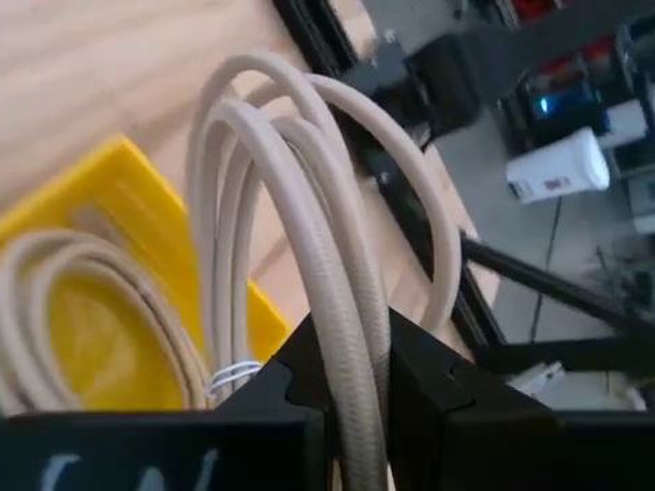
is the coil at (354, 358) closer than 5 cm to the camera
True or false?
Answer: False.
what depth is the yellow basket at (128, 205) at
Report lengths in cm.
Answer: Approx. 24.9 cm.
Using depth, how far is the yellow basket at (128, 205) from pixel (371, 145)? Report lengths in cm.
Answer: Approx. 30.0 cm.
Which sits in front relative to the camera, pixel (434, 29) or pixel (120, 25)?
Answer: Pixel (120, 25).
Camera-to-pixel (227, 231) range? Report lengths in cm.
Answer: Approx. 12.5 cm.
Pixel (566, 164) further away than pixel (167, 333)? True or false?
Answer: True.
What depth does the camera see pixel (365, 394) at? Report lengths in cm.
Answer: Approx. 7.0 cm.
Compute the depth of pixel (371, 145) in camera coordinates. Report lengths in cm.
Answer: Approx. 48.6 cm.
